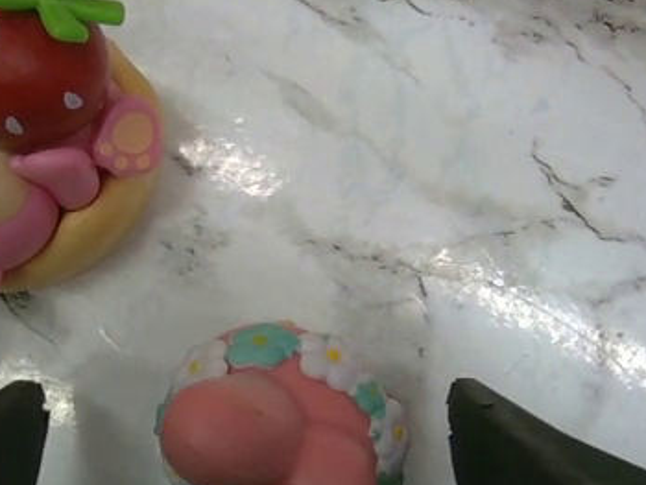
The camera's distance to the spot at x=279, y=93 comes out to 6.7 inches.
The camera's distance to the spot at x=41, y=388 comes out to 5.9 inches.
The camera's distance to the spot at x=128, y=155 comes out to 5.6 inches.
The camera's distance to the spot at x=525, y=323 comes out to 6.7 inches.
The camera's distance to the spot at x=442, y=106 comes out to 6.8 inches.
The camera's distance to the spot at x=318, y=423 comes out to 4.2 inches.
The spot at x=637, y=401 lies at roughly 6.6 inches from the camera.
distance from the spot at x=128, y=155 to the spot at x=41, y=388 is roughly 2.1 inches
